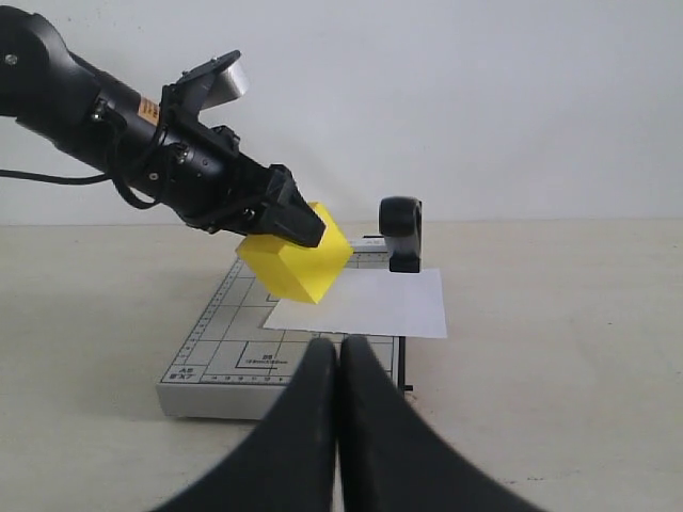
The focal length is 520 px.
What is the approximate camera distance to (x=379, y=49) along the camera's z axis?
605mm

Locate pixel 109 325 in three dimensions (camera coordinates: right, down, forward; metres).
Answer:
(-0.229, 0.092, 0.528)

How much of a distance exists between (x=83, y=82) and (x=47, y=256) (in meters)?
0.46

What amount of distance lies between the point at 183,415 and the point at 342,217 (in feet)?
1.22

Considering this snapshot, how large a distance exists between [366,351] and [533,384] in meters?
0.34

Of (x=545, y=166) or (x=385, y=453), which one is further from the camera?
(x=545, y=166)

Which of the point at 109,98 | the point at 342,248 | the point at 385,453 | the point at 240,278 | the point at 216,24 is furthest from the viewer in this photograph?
the point at 216,24

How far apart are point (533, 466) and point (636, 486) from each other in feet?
0.20

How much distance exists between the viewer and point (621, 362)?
422mm

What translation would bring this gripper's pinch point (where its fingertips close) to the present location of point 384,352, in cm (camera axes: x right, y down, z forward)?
(3.4, 5.8, 27.6)

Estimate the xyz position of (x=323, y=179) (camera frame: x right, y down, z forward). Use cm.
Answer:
(-2.1, -7.1, 68.8)

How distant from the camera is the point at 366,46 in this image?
1.986 ft

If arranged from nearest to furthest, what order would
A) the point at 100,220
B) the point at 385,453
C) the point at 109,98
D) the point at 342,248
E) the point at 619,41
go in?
1. the point at 385,453
2. the point at 109,98
3. the point at 342,248
4. the point at 619,41
5. the point at 100,220

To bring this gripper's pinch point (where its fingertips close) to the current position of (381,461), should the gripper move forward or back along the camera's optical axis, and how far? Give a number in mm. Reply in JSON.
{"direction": "back", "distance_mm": 50}

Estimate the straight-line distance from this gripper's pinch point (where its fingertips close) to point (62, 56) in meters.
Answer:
0.27

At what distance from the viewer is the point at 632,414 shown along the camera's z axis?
0.38m

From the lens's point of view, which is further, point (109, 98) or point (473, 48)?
point (473, 48)

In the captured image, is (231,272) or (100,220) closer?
(231,272)

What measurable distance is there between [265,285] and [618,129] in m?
0.45

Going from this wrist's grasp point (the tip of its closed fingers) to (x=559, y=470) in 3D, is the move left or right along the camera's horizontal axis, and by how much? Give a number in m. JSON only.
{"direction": "right", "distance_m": 0.140}

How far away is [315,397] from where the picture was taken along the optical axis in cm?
8.9

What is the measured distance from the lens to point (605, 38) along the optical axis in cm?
56.8

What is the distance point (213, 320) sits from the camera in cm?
45.5

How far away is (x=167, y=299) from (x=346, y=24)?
364mm

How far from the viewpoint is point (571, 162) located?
0.63 m

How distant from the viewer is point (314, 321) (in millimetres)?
440

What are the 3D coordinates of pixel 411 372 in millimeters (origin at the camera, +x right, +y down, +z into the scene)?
(58, 113, 430)
